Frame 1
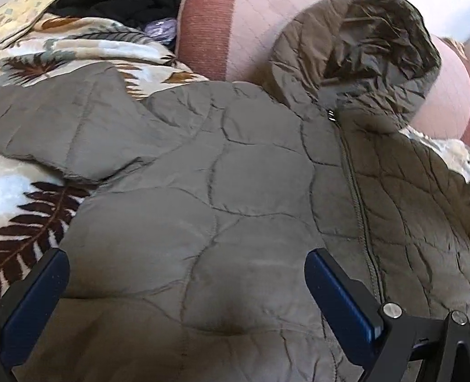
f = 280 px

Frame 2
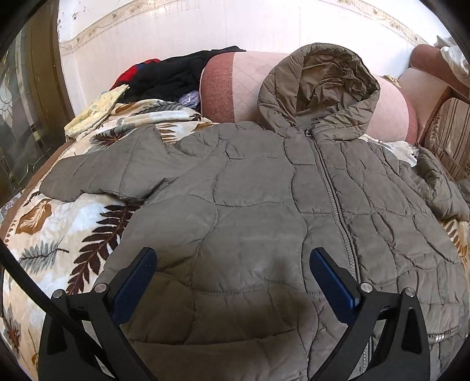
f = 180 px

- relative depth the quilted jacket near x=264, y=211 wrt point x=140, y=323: 3.4 inches
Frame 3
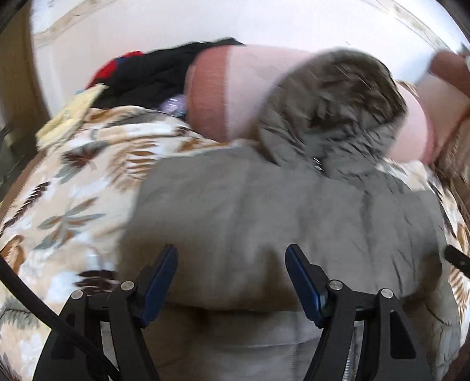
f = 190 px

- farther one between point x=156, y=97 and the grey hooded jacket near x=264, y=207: Point x=156, y=97
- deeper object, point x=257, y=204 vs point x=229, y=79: Point x=229, y=79
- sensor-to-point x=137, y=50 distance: 19.2 inches
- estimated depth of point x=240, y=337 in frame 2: 4.1 inches
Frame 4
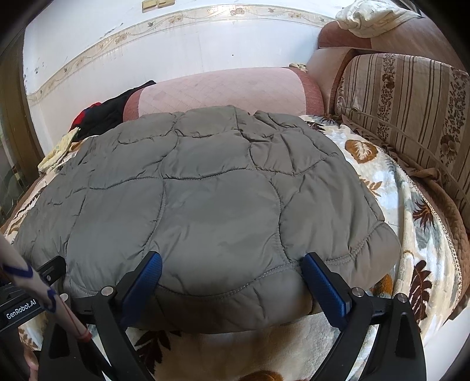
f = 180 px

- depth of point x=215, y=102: 21.4 inches
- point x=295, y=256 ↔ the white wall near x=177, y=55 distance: 37.3 inches
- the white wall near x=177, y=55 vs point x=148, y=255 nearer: Point x=148, y=255
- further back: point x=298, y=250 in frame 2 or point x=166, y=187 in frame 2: Point x=166, y=187 in frame 2
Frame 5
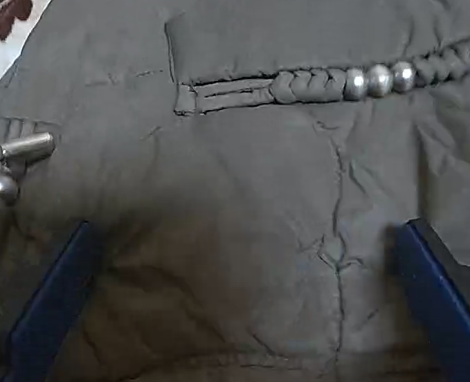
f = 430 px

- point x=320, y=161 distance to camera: 4.9 inches
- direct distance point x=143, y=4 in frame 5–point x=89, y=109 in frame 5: 2.1 inches
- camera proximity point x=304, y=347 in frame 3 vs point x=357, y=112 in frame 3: Point x=304, y=347 in frame 3
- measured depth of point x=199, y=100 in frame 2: 19.7 inches
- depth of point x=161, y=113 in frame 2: 16.9 inches
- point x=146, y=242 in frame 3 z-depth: 6.3 inches
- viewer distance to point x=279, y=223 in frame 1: 8.9 inches
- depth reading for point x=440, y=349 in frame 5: 3.2 inches
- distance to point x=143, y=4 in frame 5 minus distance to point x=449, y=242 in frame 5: 2.1 inches
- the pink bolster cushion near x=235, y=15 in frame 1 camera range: 16.7 inches
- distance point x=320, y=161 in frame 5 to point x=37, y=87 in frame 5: 4.1 inches
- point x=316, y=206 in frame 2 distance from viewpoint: 7.8 inches
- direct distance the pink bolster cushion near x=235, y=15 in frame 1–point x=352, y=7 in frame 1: 8.3 inches
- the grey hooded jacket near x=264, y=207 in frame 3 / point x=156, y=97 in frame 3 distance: 16.9 inches
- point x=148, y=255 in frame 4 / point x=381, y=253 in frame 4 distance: 6.8 inches
